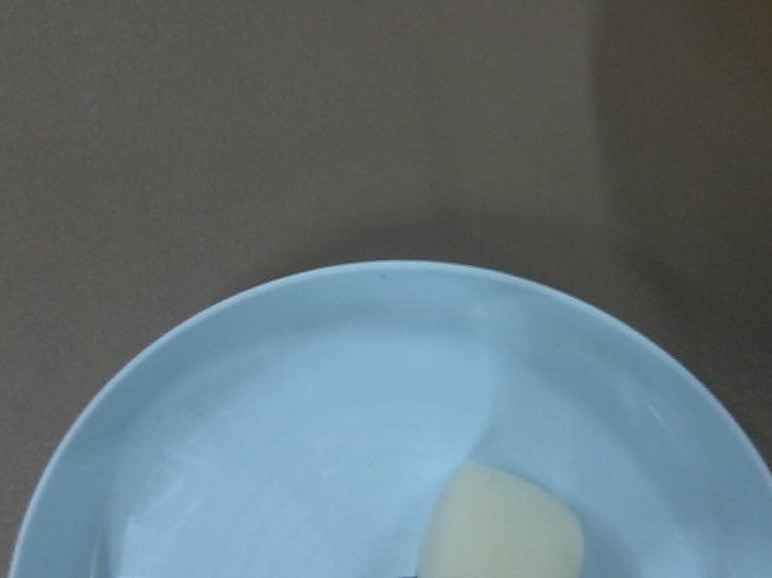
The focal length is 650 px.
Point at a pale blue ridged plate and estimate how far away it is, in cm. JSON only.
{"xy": [268, 455], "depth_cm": 16.4}
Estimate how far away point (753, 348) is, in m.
0.162
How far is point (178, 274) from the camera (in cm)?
16.7
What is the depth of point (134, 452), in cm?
16.0
